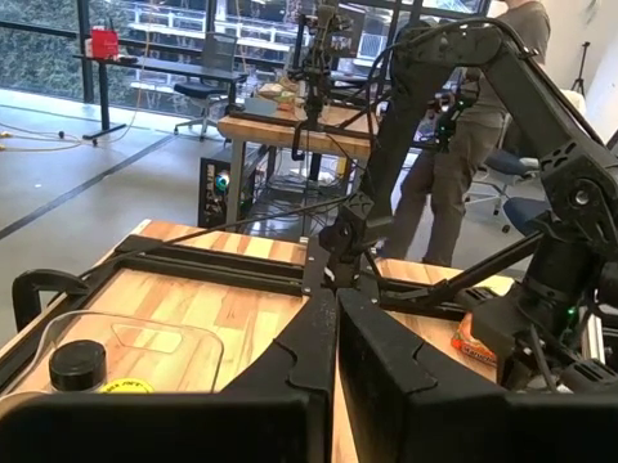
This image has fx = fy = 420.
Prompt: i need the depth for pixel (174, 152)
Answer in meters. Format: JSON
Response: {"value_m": 4.16}

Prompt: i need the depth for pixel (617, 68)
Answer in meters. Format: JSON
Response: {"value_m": 4.03}

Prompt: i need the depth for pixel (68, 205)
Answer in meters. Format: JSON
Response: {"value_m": 2.78}

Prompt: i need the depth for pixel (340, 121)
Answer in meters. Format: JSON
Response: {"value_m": 2.08}

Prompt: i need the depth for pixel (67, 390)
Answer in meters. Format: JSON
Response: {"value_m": 0.34}

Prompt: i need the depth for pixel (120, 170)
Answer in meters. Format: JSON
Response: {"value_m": 3.49}

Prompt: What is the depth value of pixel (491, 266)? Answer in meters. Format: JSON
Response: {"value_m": 0.64}

